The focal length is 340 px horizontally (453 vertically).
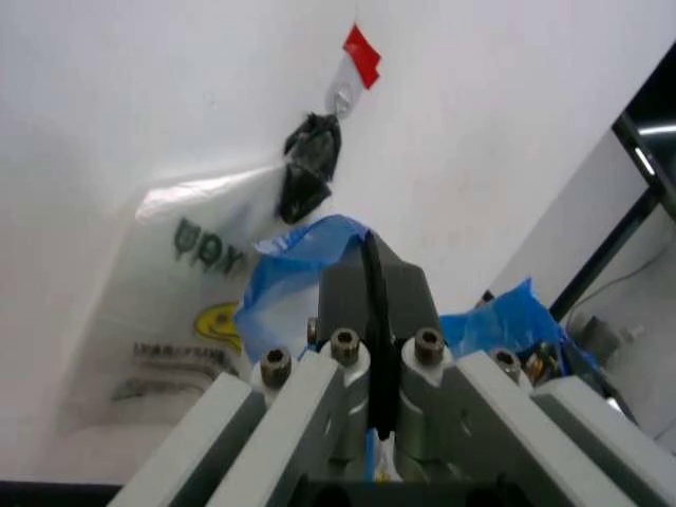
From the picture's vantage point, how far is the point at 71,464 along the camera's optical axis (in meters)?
0.502

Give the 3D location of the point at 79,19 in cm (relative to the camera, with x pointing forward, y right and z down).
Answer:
(30.0, -22.9, -15.8)

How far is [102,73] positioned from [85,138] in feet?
0.178

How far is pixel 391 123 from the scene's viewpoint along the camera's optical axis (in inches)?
18.77

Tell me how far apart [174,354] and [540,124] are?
65.2 cm

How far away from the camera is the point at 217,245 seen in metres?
0.413

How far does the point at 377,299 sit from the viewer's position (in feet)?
0.361

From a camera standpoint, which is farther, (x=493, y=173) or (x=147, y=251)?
(x=493, y=173)

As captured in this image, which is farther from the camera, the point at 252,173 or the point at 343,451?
the point at 252,173

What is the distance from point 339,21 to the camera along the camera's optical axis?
390 mm

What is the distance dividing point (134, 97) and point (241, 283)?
0.670ft

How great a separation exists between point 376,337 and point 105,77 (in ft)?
1.169

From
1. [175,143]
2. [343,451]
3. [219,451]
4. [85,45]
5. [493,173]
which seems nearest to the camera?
[219,451]

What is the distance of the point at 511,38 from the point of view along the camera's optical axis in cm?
49.4

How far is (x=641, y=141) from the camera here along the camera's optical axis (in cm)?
108.9

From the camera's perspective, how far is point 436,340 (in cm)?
8.9

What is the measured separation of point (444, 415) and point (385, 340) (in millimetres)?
23

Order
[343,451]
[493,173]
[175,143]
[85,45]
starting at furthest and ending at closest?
[493,173]
[175,143]
[85,45]
[343,451]

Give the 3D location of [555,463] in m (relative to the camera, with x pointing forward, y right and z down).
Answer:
(0.056, 0.036, 0.025)

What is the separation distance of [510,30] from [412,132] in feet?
0.579

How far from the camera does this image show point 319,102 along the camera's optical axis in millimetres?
423

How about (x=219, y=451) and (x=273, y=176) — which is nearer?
(x=219, y=451)

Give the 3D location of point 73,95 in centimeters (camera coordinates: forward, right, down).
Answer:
(32.1, -25.1, -11.5)
